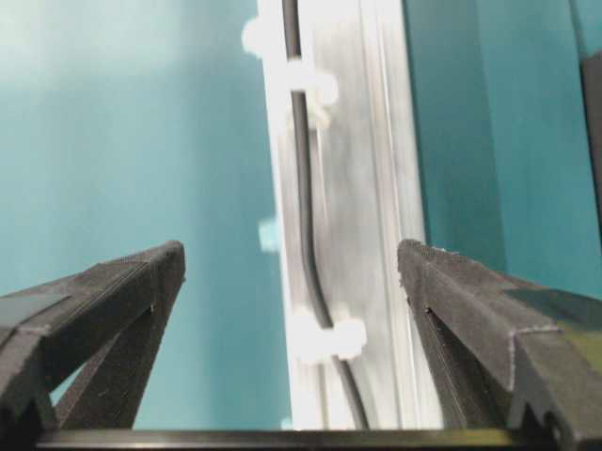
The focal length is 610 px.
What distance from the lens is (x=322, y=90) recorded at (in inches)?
9.52

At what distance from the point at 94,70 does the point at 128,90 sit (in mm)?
18

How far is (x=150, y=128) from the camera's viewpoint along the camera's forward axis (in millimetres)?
277

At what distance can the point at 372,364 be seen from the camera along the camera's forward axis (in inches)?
9.85

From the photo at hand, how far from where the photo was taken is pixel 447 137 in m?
0.28

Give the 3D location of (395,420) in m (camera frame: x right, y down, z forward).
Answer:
(0.040, 0.076, 0.249)

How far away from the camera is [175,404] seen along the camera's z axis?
26.6 cm

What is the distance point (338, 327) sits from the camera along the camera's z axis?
243mm

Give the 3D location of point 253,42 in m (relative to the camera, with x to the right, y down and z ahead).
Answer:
(-0.020, -0.089, 0.283)

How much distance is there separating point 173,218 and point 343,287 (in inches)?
3.26

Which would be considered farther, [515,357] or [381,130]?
[381,130]

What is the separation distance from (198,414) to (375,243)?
0.351 ft

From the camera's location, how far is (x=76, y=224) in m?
0.27

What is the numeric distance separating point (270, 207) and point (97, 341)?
0.18 meters

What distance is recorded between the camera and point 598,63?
0.28 m

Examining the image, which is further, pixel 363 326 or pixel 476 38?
pixel 476 38
